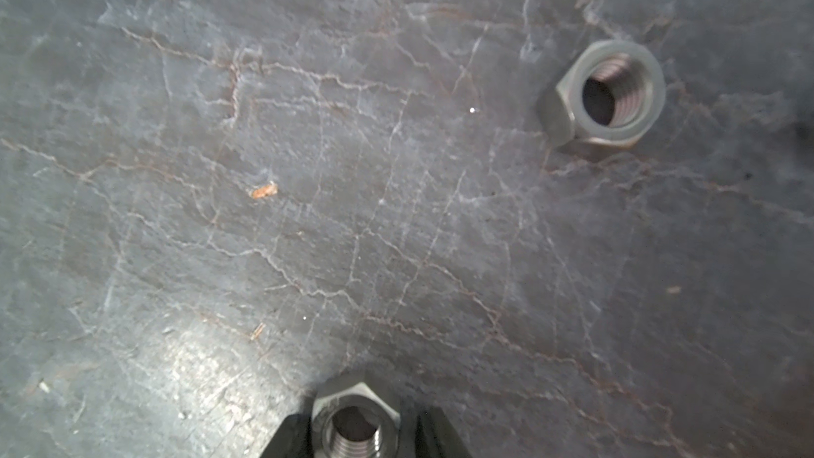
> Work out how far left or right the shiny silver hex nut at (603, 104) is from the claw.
About 0.066 m right, I think.
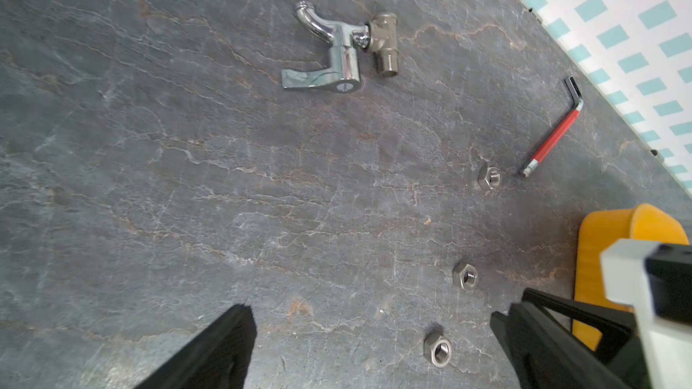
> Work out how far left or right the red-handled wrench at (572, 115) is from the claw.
About 0.286 m right, I think.
